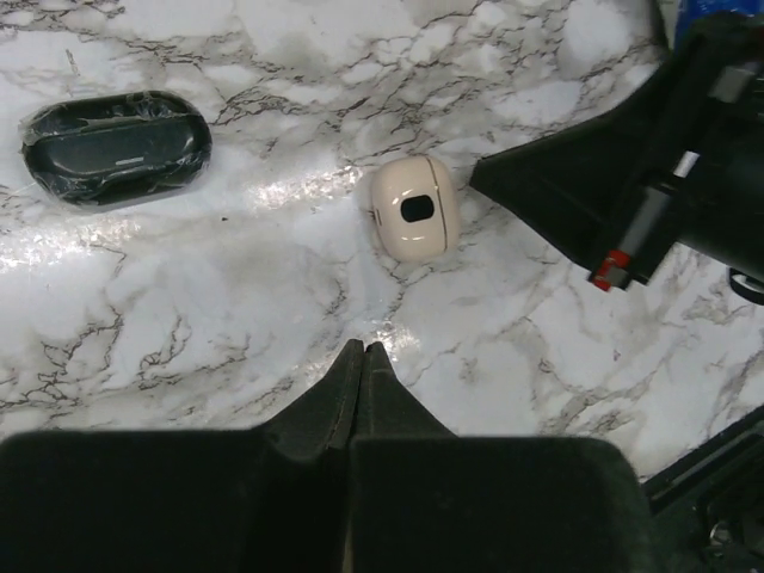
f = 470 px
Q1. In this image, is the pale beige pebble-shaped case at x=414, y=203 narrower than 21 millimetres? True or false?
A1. false

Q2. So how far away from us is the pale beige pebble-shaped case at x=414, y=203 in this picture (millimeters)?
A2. approx. 234 millimetres

